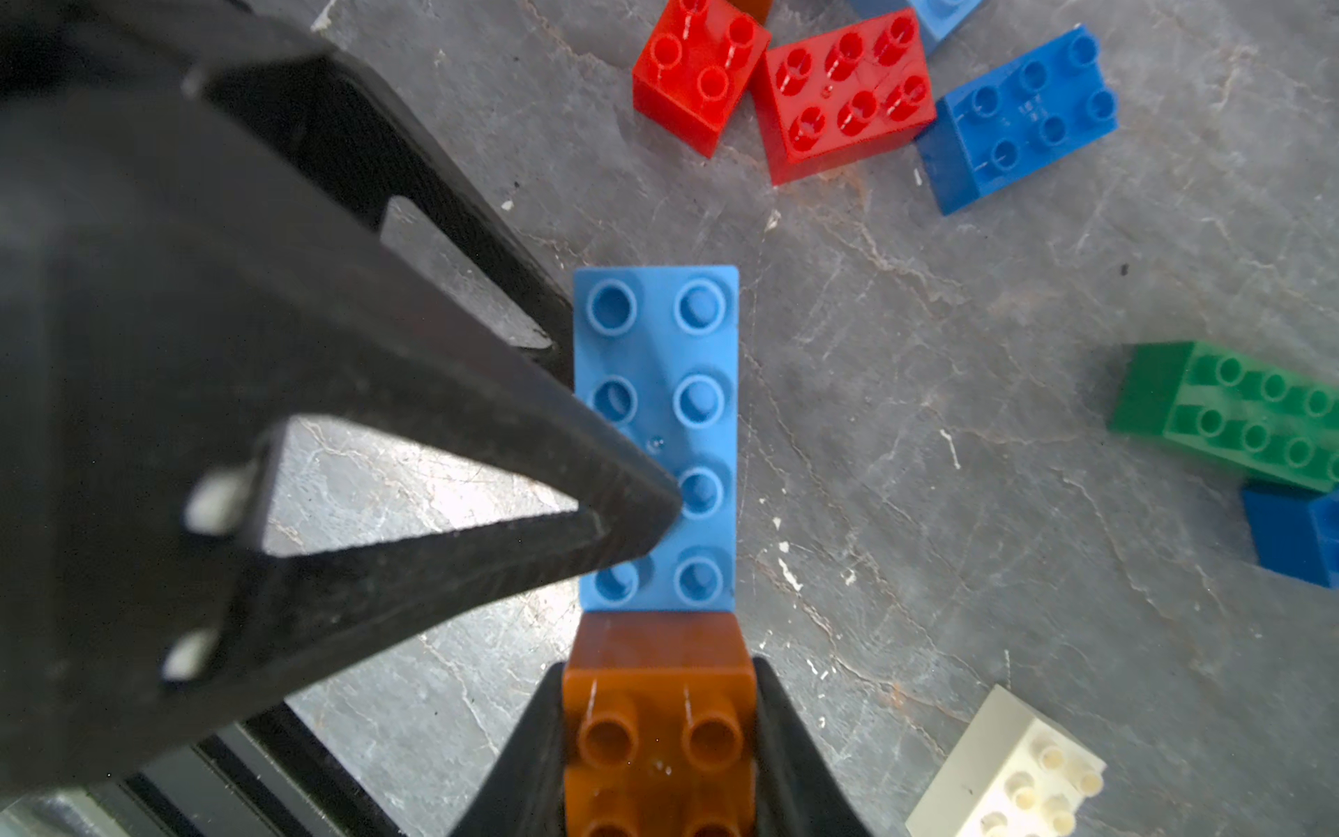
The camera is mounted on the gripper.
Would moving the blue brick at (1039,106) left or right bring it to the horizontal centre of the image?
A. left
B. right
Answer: A
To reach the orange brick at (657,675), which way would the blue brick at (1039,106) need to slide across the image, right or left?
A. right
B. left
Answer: B
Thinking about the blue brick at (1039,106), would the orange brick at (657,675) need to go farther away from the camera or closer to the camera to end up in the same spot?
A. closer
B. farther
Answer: B
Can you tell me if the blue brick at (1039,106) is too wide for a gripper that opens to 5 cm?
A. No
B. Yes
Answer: A
